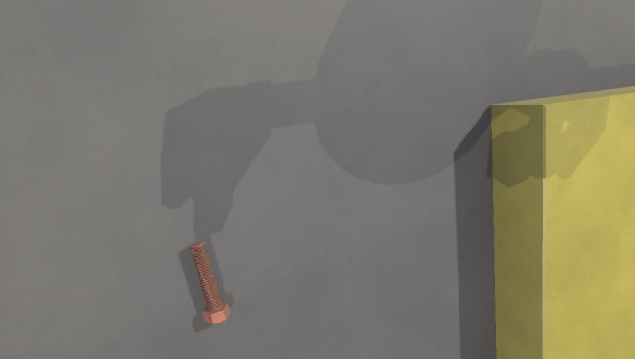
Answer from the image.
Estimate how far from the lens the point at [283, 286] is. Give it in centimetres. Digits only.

22.0

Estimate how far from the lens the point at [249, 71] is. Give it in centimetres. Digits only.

20.2

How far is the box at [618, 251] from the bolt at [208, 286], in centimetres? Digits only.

20.0

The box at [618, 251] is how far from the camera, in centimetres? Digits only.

24.5

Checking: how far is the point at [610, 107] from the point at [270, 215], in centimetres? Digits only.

16.4

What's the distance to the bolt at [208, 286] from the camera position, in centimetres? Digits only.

20.1

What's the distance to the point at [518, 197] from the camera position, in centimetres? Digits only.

23.7

